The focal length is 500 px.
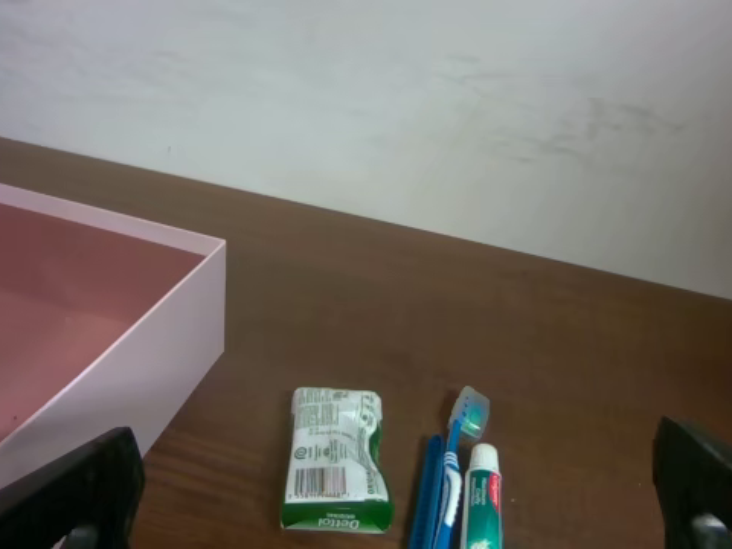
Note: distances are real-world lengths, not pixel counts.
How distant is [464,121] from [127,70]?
16.02 inches

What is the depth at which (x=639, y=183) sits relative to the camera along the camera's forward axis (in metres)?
0.563

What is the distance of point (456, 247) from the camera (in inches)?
23.86

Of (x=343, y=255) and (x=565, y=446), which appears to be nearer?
(x=565, y=446)

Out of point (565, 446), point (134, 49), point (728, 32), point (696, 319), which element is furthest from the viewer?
point (134, 49)

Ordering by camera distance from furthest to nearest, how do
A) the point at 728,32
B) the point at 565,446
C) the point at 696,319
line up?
1. the point at 696,319
2. the point at 728,32
3. the point at 565,446

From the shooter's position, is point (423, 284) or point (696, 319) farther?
point (696, 319)

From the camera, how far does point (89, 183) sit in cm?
58.5

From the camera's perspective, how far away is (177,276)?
1.164 ft

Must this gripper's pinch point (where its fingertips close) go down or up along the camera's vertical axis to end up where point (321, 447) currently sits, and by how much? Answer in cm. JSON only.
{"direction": "down", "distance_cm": 5.8}

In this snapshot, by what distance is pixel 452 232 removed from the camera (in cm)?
62.9

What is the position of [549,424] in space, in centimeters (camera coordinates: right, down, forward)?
(13.6, 11.1, 36.1)

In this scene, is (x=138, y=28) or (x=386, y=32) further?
(x=138, y=28)

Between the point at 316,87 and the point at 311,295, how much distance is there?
0.855 feet

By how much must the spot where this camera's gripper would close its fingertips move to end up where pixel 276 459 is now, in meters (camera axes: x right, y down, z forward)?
(-0.055, 0.076, 0.201)

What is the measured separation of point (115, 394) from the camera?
22.8 centimetres

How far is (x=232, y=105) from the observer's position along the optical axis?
0.597m

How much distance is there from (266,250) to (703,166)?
19.46 inches

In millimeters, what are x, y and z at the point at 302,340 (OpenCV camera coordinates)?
(-50, 53, 398)

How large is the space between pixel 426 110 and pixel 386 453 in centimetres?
39.6

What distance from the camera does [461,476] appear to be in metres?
0.288

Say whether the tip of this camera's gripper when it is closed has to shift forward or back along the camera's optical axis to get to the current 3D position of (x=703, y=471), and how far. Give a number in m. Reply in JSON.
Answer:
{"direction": "back", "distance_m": 0.018}

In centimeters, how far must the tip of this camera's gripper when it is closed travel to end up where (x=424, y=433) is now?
25.2

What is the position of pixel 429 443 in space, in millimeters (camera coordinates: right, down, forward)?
(41, 109, 319)

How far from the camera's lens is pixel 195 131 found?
620 millimetres

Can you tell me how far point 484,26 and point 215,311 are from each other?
0.405 metres

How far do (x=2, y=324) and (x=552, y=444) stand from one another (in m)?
0.398
